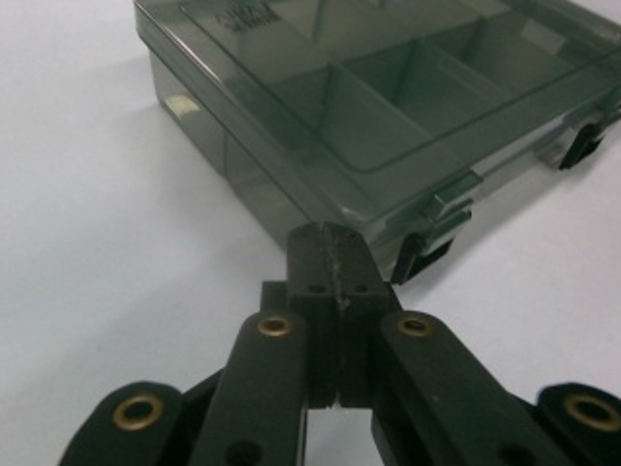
Which is further off, the spot at (369, 224) or the spot at (396, 383)? -> It would be the spot at (369, 224).
closer to camera: the spot at (315, 298) or the spot at (410, 288)? -> It's the spot at (315, 298).
Identify whichever of the spot at (129, 311) and the spot at (585, 177) lies farther from the camera. -> The spot at (585, 177).
Checking: how far is the spot at (16, 362) from my camera right now? -> Close to 11.6 cm.
